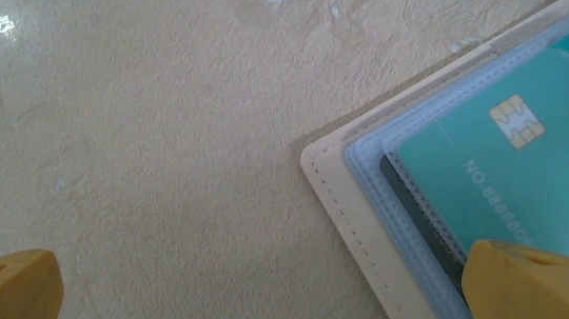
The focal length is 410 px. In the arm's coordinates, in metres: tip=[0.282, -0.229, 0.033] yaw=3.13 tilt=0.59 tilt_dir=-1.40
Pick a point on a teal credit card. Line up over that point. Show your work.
Teal credit card: pixel (505, 165)
Where the gripper would land: (267, 247)
Gap right in the image ≈ 0.057 m
Gap up in the image ≈ 0.022 m
Image right, in the arm's axes = (cos(yaw), sin(yaw)) = (cos(3.13), sin(3.13)) = (-1.000, 0.012)
Image up, in the arm's axes = (-sin(yaw), cos(yaw)) = (-0.012, -1.000)
Move = gap right * image right + gap up * image up = 0.057 * (-1.000, 0.012) + 0.022 * (-0.012, -1.000) = (-0.057, -0.021) m
Goal = tip + move = (0.282, -0.229) + (-0.057, -0.021) = (0.225, -0.250) m
Distance to move = sqrt((-0.057)^2 + (-0.021)^2) = 0.061 m
Lined up to begin with (within 0.02 m)? 0.061 >= 0.02, so no
